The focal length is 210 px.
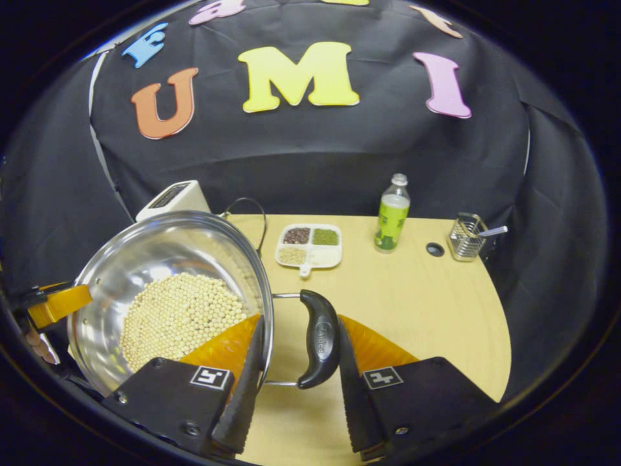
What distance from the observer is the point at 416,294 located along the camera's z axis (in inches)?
15.51

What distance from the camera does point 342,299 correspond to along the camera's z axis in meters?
0.407

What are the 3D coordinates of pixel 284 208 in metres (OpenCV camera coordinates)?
(-0.097, -0.106, 0.792)

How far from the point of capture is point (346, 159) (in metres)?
0.646

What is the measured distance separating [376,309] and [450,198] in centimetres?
61.7

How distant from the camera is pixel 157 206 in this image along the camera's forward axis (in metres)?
0.455

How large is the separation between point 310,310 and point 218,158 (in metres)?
0.718

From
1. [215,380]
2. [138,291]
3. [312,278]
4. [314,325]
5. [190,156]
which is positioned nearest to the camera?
[215,380]

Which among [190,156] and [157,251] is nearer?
[157,251]

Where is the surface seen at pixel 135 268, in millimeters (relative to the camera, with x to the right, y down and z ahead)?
(-233, 53, 202)

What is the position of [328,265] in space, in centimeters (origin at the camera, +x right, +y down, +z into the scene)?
(4.2, 8.5, 47.3)

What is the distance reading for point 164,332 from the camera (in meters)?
0.164

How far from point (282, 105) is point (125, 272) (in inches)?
25.61

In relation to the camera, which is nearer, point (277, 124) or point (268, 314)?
point (268, 314)

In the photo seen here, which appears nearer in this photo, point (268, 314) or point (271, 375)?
point (268, 314)

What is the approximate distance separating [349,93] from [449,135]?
0.369 metres

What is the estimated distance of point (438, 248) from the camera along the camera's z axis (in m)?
0.502

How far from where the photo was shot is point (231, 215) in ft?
2.279

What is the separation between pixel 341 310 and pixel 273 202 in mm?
536

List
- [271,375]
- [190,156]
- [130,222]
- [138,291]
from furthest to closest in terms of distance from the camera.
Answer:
1. [130,222]
2. [190,156]
3. [271,375]
4. [138,291]

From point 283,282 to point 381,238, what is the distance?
0.261 meters

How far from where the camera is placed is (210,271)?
0.703 feet

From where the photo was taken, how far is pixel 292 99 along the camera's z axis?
1.739ft
